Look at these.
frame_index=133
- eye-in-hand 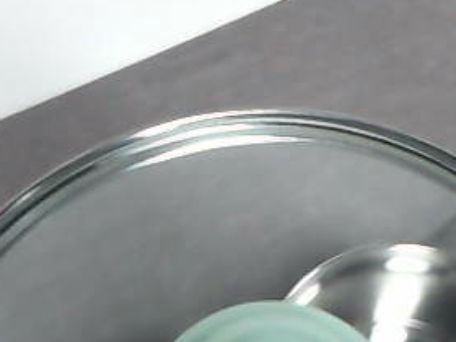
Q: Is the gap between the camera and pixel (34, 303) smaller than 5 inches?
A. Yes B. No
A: B
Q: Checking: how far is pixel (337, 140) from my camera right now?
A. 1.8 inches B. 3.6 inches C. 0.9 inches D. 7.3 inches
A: D
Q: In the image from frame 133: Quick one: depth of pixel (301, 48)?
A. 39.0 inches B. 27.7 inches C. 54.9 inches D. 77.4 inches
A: B
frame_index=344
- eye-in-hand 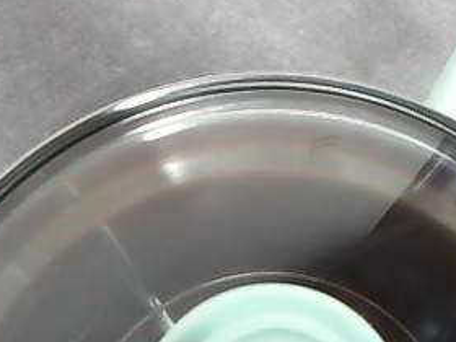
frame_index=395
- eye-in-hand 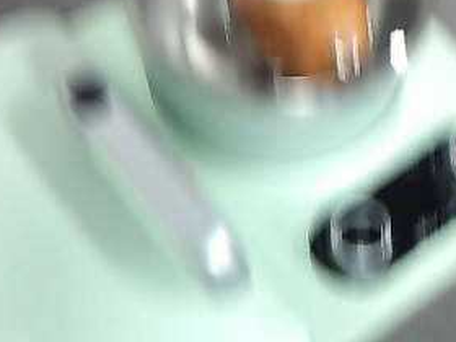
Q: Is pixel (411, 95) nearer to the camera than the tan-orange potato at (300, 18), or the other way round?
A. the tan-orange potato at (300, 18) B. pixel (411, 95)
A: A
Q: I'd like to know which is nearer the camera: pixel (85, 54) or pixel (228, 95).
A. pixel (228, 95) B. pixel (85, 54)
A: A
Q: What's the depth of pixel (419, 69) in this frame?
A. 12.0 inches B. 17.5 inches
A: B
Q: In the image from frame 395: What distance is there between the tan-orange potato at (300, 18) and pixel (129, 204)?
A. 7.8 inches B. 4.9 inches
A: B
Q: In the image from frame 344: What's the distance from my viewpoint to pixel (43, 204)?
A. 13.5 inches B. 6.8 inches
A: B
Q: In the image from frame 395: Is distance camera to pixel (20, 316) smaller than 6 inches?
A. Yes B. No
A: B
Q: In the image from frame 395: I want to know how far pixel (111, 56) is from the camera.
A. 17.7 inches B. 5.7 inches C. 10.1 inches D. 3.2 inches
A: A
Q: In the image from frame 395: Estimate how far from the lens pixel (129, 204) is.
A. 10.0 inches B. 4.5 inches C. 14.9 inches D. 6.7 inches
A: C
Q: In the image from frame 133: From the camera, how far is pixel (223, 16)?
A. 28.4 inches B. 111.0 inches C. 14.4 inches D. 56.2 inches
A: A
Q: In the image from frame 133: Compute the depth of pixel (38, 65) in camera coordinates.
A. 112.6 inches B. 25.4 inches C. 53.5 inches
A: B
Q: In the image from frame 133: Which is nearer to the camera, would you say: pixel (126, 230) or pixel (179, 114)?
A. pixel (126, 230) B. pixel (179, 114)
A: A
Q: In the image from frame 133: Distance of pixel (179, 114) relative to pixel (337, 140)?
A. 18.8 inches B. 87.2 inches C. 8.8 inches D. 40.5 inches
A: A
